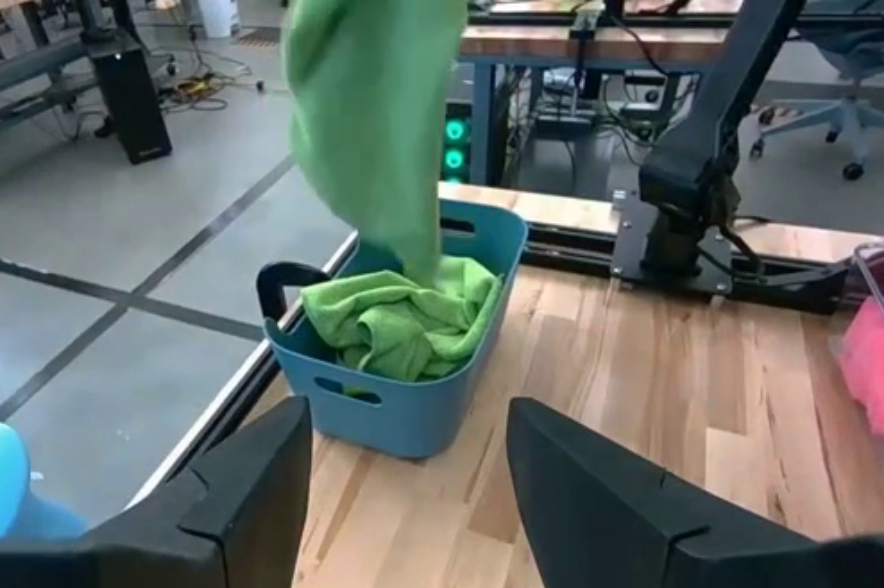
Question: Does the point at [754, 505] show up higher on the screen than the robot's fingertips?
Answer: No.

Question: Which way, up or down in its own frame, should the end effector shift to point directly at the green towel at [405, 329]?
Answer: Down.

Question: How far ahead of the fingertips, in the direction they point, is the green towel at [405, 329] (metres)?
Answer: About 0.403 m.

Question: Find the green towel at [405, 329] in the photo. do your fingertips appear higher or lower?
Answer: Lower.

